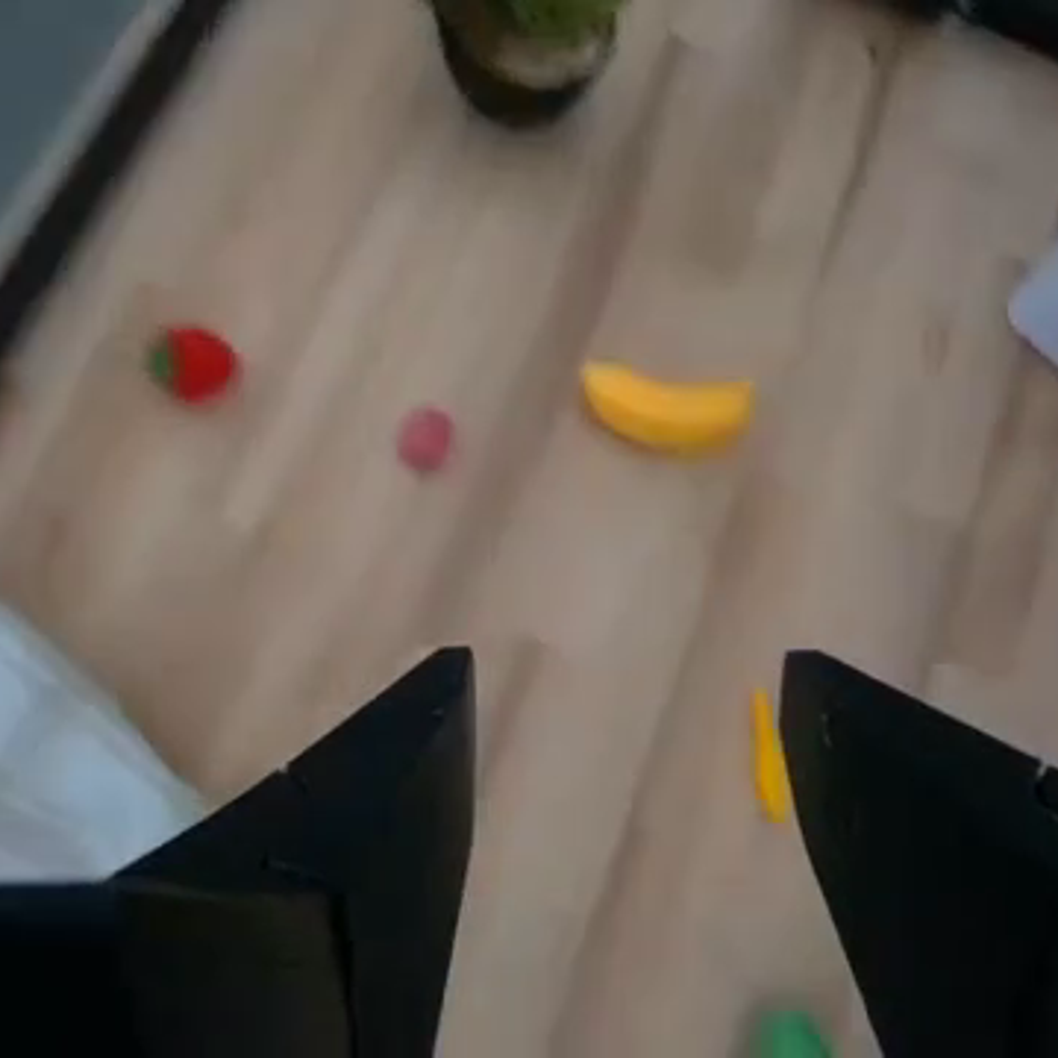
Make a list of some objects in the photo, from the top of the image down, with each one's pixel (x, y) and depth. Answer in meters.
green plant pot: [486, 89], 0.531 m
red strawberry: [192, 362], 0.474 m
yellow object: [650, 412], 0.510 m
pink ball: [424, 439], 0.506 m

